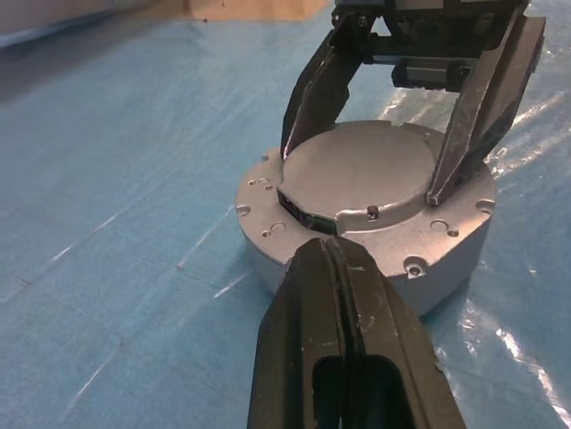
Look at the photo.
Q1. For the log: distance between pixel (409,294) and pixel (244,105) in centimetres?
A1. 21.8 cm.

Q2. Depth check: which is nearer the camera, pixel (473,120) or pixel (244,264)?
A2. Pixel (473,120).

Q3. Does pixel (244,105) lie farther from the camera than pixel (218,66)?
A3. No.

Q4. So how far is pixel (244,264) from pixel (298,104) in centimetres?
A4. 7.4 cm.

